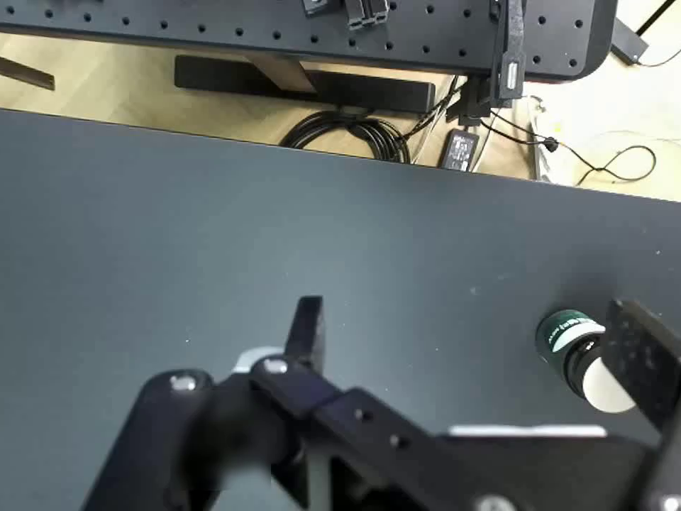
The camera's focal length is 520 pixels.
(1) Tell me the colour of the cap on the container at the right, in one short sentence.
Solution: The cap is white.
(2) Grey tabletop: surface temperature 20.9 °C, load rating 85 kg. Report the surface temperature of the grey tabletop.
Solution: 20.9 °C
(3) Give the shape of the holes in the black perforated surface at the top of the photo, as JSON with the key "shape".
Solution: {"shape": "round"}
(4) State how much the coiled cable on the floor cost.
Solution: Can't tell from the photo.
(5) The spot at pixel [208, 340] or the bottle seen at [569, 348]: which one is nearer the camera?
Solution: the bottle seen at [569, 348]
